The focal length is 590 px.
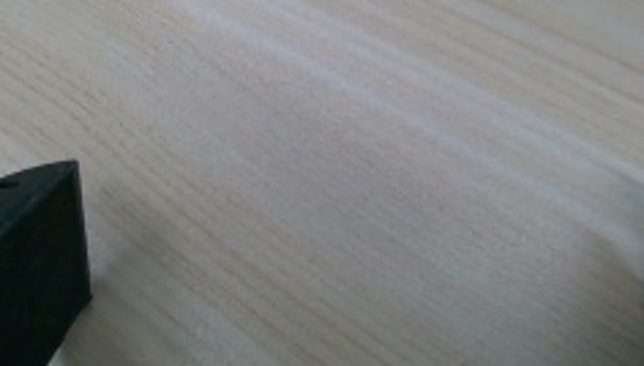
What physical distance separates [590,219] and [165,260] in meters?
0.074

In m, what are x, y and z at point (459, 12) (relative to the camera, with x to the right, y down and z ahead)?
(0.029, -0.036, 0.122)

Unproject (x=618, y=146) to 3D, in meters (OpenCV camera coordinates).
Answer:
(0.055, -0.007, 0.111)

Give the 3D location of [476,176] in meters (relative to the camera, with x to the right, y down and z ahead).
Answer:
(0.028, -0.001, 0.108)

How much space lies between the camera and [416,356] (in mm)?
95

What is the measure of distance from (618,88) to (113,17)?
0.102 meters

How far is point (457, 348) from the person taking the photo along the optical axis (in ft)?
0.314

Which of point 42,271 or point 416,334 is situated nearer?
point 42,271

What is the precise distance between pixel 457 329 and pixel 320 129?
42 mm

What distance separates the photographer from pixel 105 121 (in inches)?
4.33

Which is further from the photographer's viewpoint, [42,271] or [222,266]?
[222,266]

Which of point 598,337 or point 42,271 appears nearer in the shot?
point 42,271

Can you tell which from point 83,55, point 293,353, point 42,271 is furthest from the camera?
point 83,55

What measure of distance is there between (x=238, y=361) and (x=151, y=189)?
34mm

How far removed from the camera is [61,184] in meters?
0.075

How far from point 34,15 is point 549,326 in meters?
0.115

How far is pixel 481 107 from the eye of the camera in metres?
0.113

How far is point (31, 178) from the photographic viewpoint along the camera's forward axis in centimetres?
7.5

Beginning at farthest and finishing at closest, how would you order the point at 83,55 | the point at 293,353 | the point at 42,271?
the point at 83,55, the point at 293,353, the point at 42,271

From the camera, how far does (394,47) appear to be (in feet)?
0.388

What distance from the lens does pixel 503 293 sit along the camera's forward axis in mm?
99

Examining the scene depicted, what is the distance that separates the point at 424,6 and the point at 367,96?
26mm

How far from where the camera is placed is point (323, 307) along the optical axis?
9.8cm
